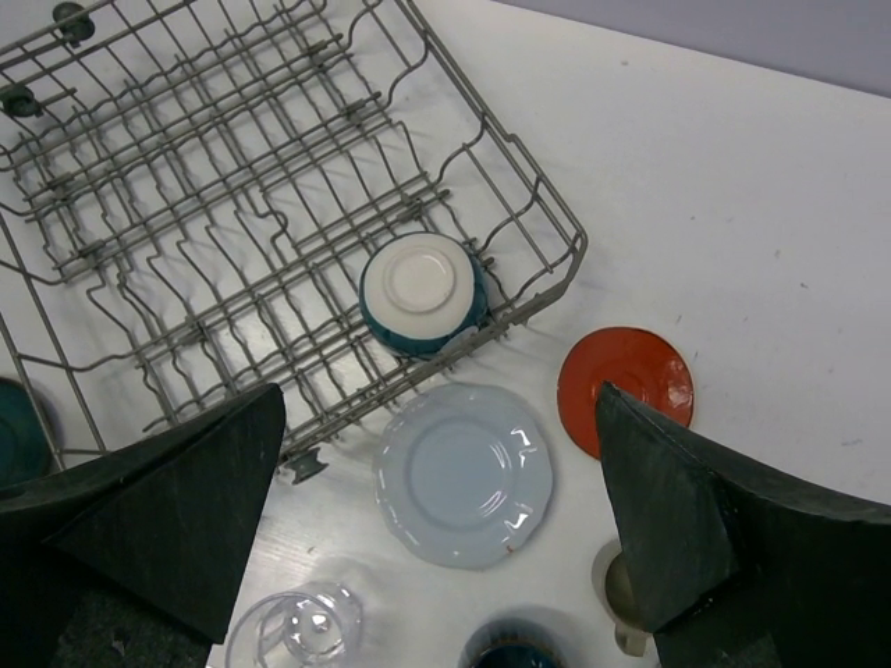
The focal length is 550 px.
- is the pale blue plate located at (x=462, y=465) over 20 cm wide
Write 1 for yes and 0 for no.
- 0
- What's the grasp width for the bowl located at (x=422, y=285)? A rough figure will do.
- 11 cm wide.
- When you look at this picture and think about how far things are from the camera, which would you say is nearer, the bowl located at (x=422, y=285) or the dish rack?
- the bowl
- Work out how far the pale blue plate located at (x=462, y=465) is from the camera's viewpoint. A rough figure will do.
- 47 cm or so.
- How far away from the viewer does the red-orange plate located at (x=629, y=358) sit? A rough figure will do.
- Its depth is about 49 cm.
